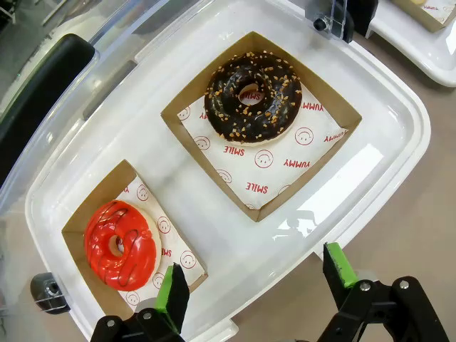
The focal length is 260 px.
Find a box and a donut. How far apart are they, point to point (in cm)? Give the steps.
Box: at (347, 117), depth: about 22.0 cm
Donut: at (255, 124), depth: about 21.9 cm
Difference across the image: about 8.8 cm
Depth difference = 22.0 - 21.9 = 0.1 cm
Straight-line distance = sqrt(difference across the image^2 + depth difference^2) = sqrt(8.8^2 + 0.1^2) = 8.8 cm
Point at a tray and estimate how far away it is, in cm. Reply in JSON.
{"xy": [247, 256], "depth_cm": 23.5}
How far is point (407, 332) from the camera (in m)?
0.061
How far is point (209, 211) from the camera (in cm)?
24.9
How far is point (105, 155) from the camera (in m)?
0.290
